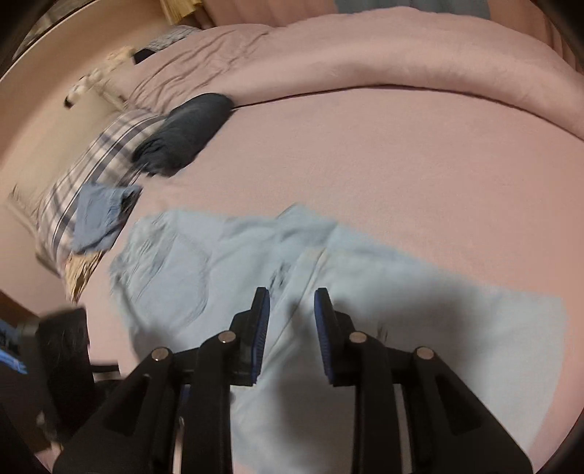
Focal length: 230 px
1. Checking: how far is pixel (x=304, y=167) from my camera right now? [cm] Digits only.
23.7
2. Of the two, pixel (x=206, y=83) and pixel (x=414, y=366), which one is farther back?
pixel (x=206, y=83)
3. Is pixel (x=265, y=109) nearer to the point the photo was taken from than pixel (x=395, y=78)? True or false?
False
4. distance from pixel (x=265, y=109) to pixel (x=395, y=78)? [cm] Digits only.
24.8
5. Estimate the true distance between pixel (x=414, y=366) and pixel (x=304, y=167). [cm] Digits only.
21.5
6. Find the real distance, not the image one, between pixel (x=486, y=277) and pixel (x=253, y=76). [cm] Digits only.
50.9
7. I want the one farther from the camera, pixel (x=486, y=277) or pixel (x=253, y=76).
pixel (x=253, y=76)
